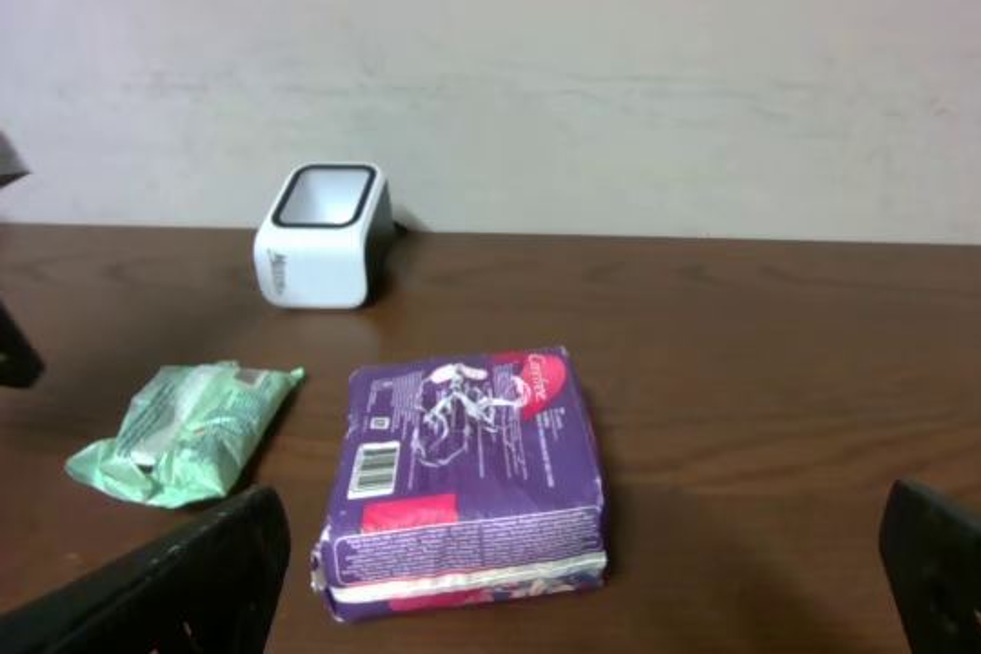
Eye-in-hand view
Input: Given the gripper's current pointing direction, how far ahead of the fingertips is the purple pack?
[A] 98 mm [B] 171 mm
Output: A
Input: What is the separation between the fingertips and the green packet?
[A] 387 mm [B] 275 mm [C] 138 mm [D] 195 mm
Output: B
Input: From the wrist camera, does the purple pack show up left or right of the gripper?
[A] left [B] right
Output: A
